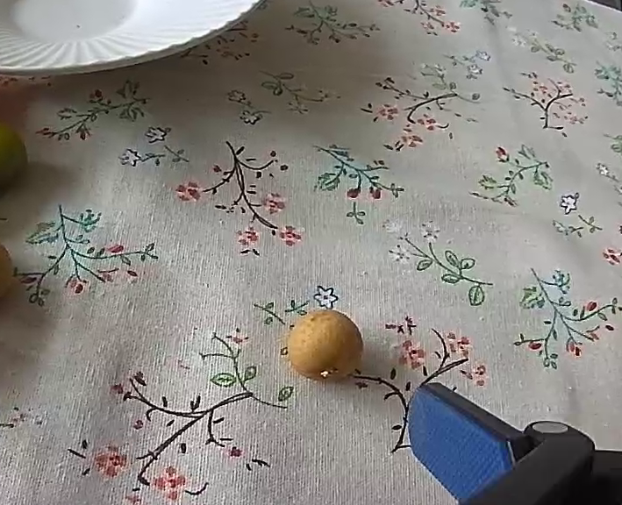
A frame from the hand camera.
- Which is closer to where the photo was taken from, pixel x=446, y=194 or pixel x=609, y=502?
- Pixel x=609, y=502.
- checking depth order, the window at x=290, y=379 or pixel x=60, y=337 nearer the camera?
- I can't see the window here.
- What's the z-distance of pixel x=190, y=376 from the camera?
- 21.7 cm.
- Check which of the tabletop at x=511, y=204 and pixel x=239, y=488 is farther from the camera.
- The tabletop at x=511, y=204.
